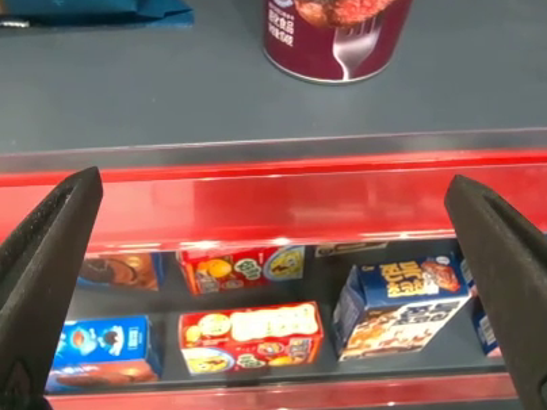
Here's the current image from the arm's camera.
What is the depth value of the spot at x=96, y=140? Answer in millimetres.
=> 190 millimeters.
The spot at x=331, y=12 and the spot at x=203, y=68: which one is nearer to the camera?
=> The spot at x=331, y=12.
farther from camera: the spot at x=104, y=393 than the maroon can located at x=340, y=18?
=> Yes.
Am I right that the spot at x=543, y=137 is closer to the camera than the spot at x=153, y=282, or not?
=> Yes.
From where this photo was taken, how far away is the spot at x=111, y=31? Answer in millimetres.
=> 233 millimeters.
